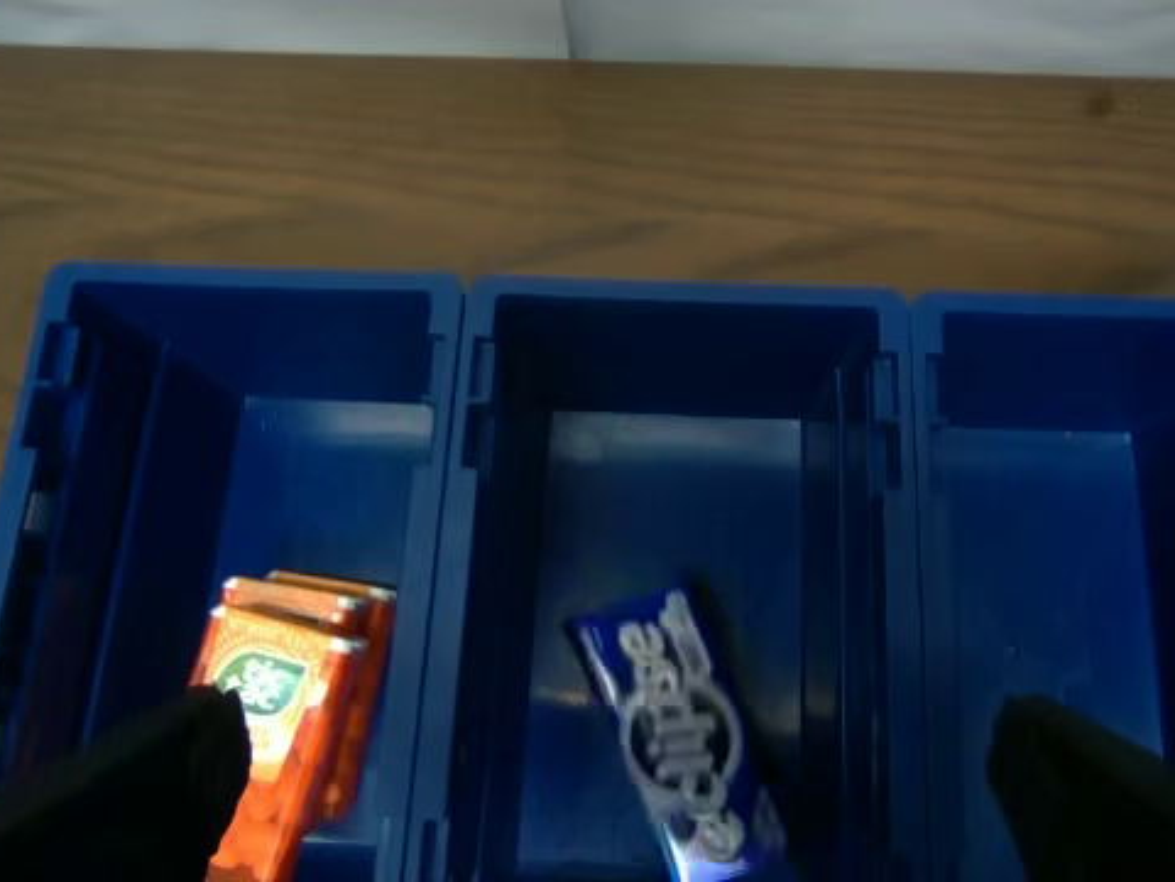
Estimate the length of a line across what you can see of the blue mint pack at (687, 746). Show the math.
True span ≈ 3.0 cm
Endpoints: (630, 771), (740, 724)
Apparent span = √((740 − 630)² + (771 − 724)²) = 120 px
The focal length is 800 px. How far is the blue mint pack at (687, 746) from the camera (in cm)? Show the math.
Depth = focal length × true span / apparent span = 800 × 3.0 / 120 = 20.0 cm
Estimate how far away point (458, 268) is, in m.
0.27
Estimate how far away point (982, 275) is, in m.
0.27
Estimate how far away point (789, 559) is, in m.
0.24
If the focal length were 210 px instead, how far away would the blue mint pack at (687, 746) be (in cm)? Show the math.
Depth = focal length × true span / apparent span = 210 × 3.0 / 120 = 5.2 cm
